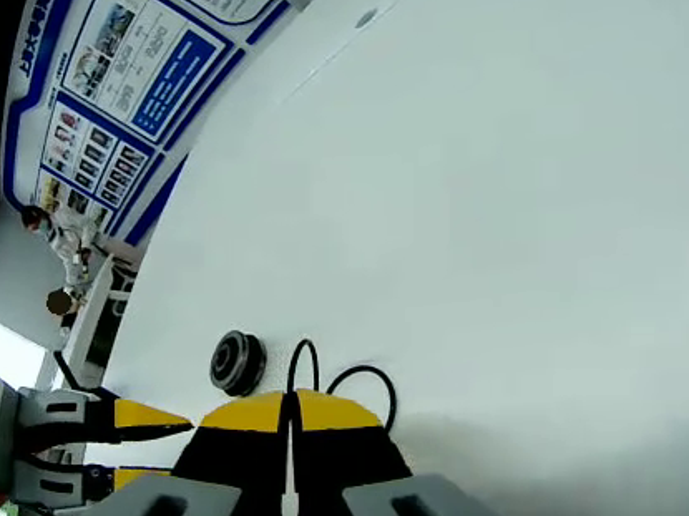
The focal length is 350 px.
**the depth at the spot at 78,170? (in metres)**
2.608 m.

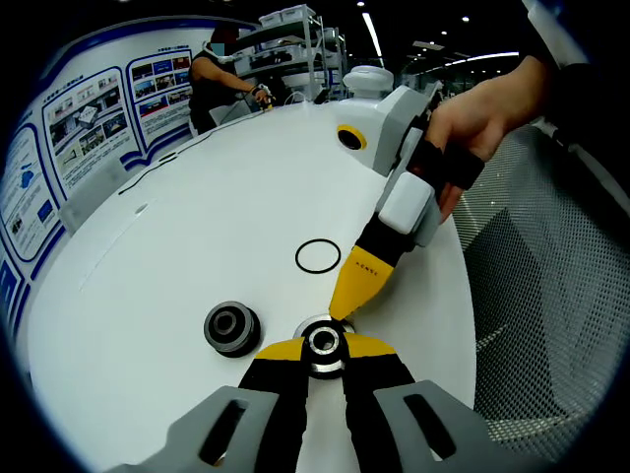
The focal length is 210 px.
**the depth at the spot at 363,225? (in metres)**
0.229 m.

